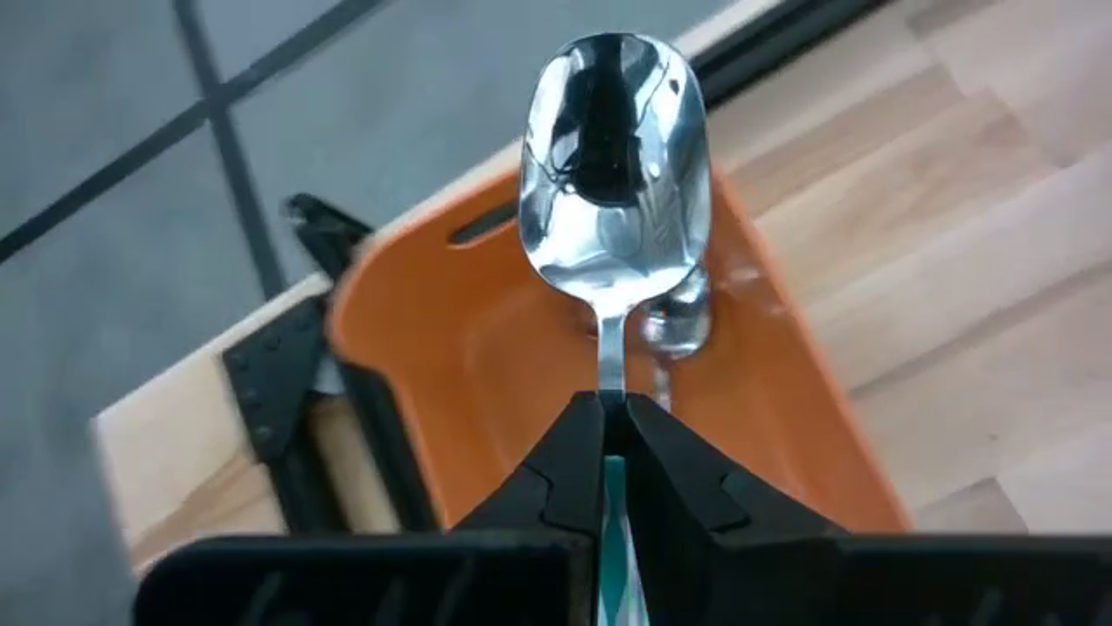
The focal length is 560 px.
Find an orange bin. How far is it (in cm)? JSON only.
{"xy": [449, 320], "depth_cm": 24.6}
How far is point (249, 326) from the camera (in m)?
0.295
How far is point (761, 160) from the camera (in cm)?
24.5
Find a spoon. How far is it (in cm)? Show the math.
Location: (615, 162)
Opposite edges: (520, 219), (709, 219)
Span in the image = 709 - 520 = 189 px
Real span: about 3.6 cm
Distance from the camera = focal length * real span / span in the image = 560 * 3.6 / 189 = 10.7 cm
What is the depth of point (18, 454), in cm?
144.8
